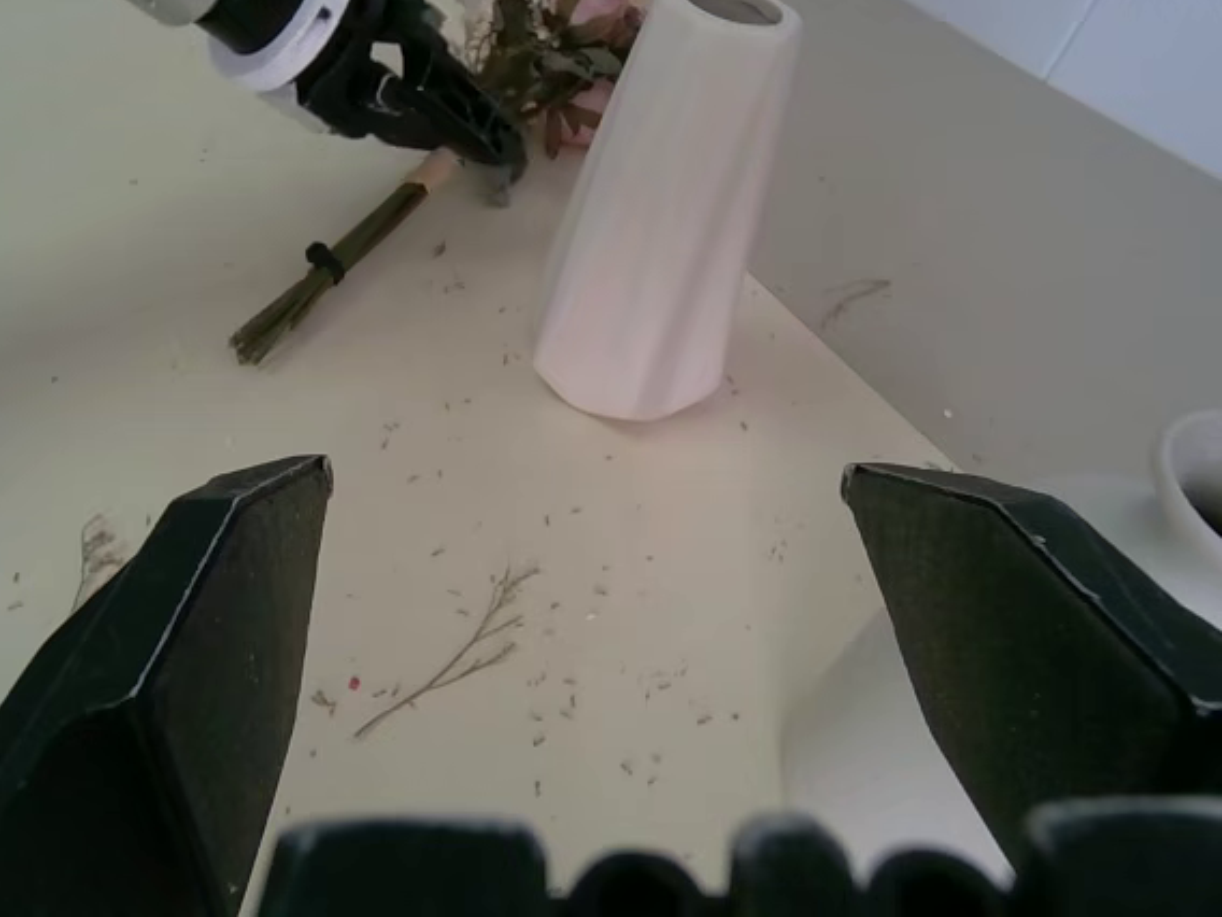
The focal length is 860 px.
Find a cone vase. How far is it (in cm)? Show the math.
Pixel: (665, 207)
Opposite edges: (579, 177), (757, 220)
Span in the image = sqrt((757 - 579)**2 + (220 - 177)**2) = 183 px
True span ~ 5.7 cm
Depth = focal length * true span / span in the image = 860 * 5.7 / 183 = 26.8 cm
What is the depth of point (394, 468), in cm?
28.5
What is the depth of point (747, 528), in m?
0.290
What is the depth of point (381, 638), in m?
0.242
